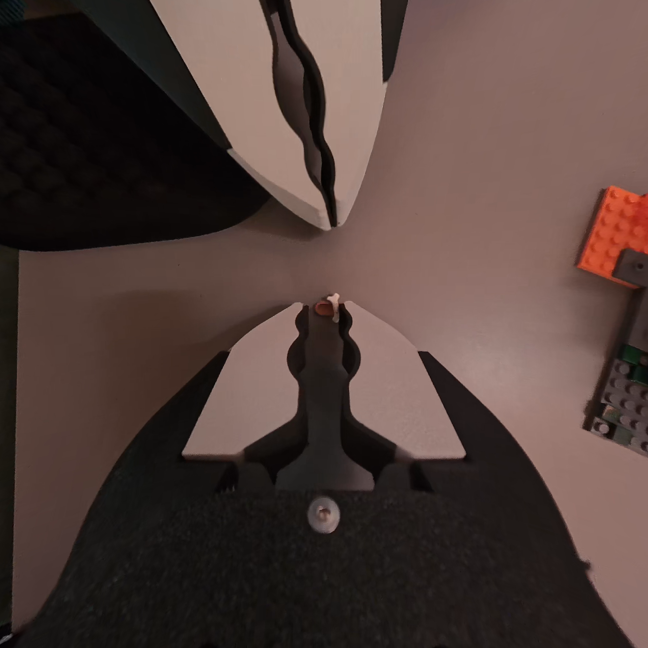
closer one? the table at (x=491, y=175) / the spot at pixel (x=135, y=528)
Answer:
The spot at pixel (x=135, y=528).
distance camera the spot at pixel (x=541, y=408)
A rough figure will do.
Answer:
144 millimetres.
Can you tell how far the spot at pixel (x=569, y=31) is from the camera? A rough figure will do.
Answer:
159 millimetres.
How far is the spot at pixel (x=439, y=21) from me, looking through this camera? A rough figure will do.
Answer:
162 millimetres.
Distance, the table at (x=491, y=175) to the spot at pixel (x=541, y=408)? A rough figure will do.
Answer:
131 millimetres.
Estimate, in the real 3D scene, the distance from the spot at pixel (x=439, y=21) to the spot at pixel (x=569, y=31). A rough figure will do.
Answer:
75 millimetres.
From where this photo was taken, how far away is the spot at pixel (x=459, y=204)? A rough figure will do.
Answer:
154 millimetres.
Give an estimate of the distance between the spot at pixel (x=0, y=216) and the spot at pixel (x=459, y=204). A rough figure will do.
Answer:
244 millimetres.
